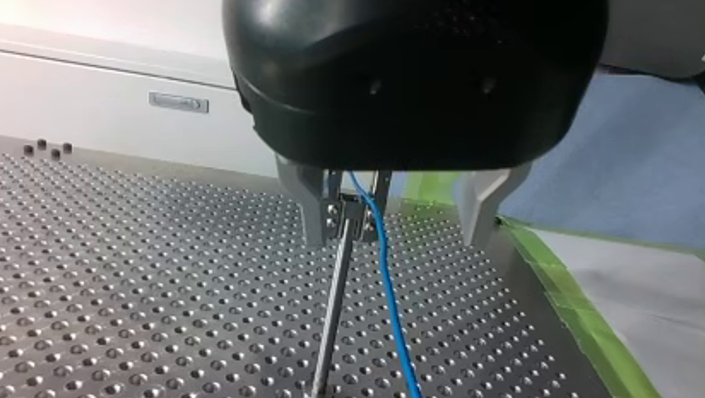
Guess how far the thin post near (332, 310) is from the lens.
a. 27 cm
b. 111 cm
c. 55 cm
d. 14 cm
a
Find which of the point at (171, 359) and the point at (82, 192) lies farther from the camera.
a. the point at (82, 192)
b. the point at (171, 359)
a
How far is the thin post near (332, 310) away from the point at (543, 332)?
a. 22 cm
b. 44 cm
a
